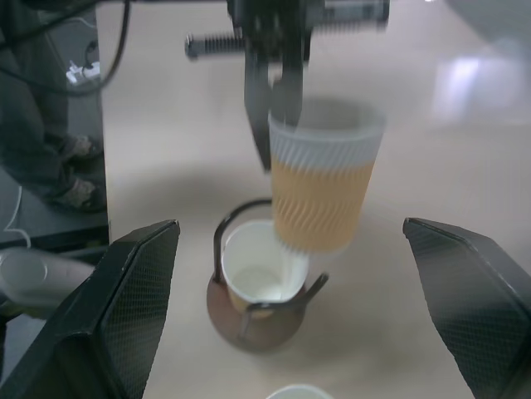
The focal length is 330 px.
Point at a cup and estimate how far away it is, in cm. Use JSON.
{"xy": [323, 158], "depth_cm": 15.6}
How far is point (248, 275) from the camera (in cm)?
32.9
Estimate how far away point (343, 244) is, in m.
0.196
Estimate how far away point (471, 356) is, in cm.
7.0
